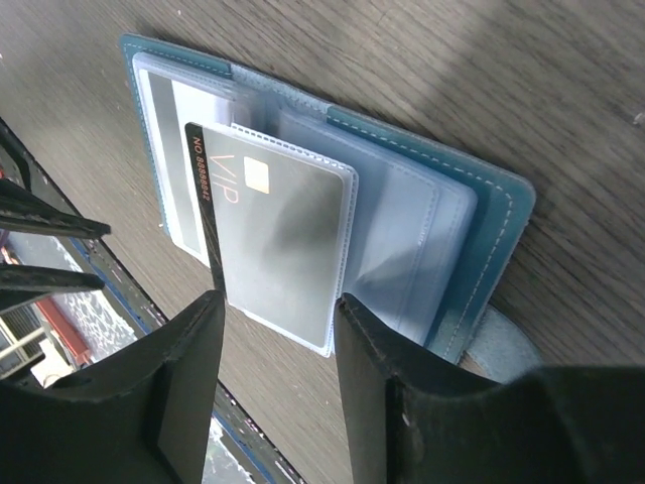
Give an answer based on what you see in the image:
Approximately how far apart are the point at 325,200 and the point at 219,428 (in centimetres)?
34.6

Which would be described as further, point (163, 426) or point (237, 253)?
point (237, 253)

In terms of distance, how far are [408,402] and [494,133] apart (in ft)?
0.219

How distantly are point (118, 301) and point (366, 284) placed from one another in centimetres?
35.0

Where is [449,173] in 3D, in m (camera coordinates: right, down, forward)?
(0.030, -0.016, 0.107)

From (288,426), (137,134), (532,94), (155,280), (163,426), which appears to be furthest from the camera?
(155,280)

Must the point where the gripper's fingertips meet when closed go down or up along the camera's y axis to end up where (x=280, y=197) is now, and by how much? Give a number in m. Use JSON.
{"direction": "up", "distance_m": 0.033}

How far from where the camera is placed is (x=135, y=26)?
0.554 ft

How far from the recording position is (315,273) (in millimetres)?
146

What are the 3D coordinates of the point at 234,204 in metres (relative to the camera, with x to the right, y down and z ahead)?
(-0.029, -0.012, 0.141)

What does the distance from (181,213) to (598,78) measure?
158 millimetres

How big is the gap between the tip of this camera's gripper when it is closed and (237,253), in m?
0.024

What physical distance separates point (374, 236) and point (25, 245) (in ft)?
2.261

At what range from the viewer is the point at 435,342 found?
137 mm

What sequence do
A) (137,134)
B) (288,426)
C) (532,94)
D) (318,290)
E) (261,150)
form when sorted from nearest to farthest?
1. (532,94)
2. (261,150)
3. (318,290)
4. (137,134)
5. (288,426)

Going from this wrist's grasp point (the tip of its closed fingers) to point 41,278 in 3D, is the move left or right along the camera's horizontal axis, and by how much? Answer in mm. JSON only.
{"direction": "left", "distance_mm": 88}

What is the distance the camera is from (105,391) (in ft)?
0.208

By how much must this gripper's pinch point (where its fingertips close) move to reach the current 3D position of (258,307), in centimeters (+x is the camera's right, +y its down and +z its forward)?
(-1.0, 0.6, 2.7)

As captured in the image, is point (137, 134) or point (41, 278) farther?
point (137, 134)

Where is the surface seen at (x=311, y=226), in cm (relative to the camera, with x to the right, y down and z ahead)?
(-0.3, -0.5, 13.2)

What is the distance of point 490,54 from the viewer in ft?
0.307

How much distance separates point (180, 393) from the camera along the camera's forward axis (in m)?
0.084

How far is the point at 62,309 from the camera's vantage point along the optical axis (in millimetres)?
712

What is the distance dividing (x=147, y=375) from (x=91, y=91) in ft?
0.684

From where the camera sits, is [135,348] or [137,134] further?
[137,134]

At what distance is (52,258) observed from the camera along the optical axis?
0.533m

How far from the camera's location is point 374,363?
85 mm
